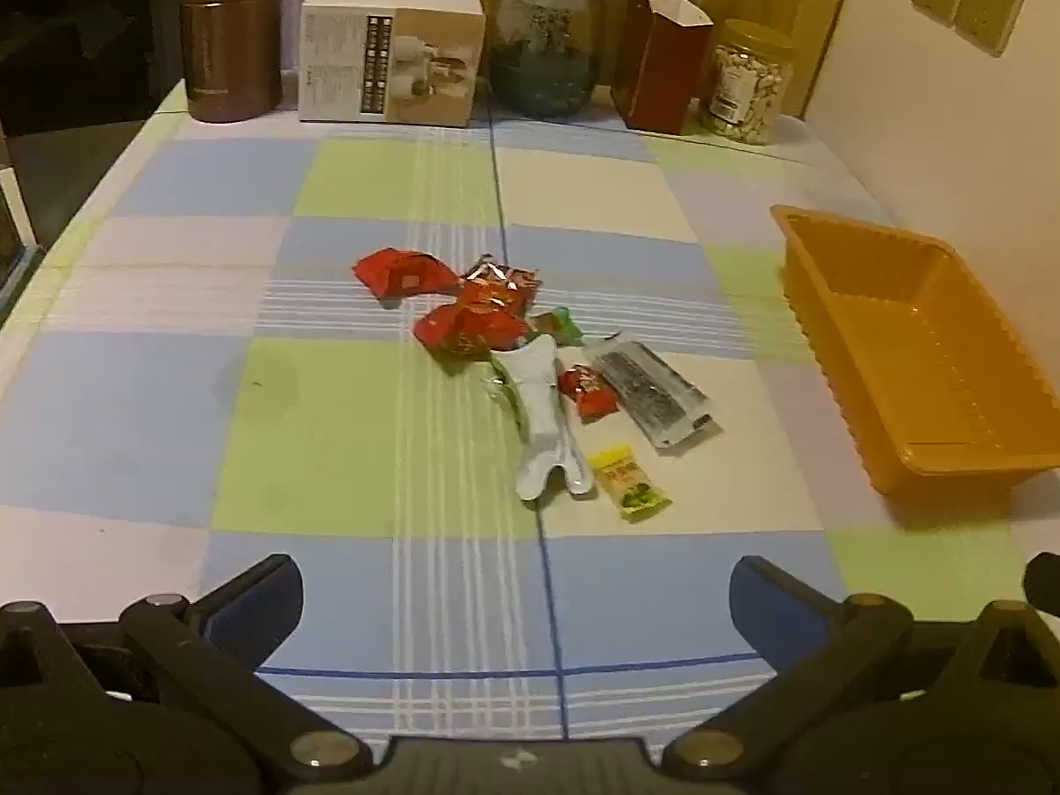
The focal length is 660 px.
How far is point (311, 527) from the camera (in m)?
0.33
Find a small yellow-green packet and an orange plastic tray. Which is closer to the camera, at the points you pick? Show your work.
Small yellow-green packet: pixel (633, 494), depth ≈ 36.1 cm
Orange plastic tray: pixel (941, 395), depth ≈ 47.1 cm
Compare the depths: 36.1 < 47.1
Closer to the camera: small yellow-green packet
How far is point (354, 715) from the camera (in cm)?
26.8
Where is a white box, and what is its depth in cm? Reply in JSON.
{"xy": [390, 50], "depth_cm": 58.5}
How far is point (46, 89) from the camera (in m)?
0.72
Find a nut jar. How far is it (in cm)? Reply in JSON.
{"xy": [751, 78], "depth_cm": 67.5}
